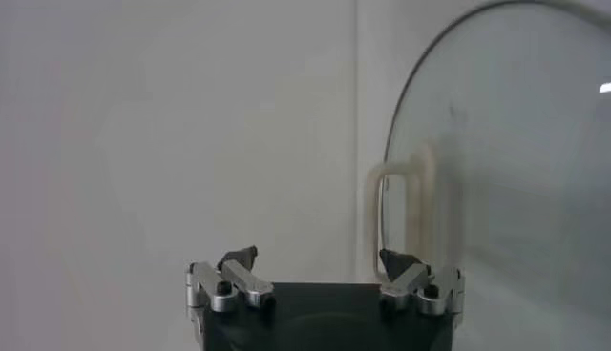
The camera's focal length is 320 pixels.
Q1. The surface at <1, 211> — depth? Roughly is fine.
A1. By my estimate, the surface at <1, 211> is 47 cm from the camera.

Q2. Is the separation between the surface at <575, 129> and the camera under 30 cm?
A2. Yes

Q3. Is it the case that the surface at <495, 52> lies farther from the camera than the surface at <303, 133>?
A3. No

Q4. Depth reading at the surface at <96, 64>? Roughly is fine.
A4. The estimated depth of the surface at <96, 64> from the camera is 46 cm.

Q5. What's the camera's distance to the surface at <38, 127>? Roughly is fine.
A5. From the viewpoint of this photo, the surface at <38, 127> is 46 cm away.

Q6. What's the camera's distance to the surface at <61, 316>? Roughly is fine.
A6. The surface at <61, 316> lies at roughly 48 cm from the camera.

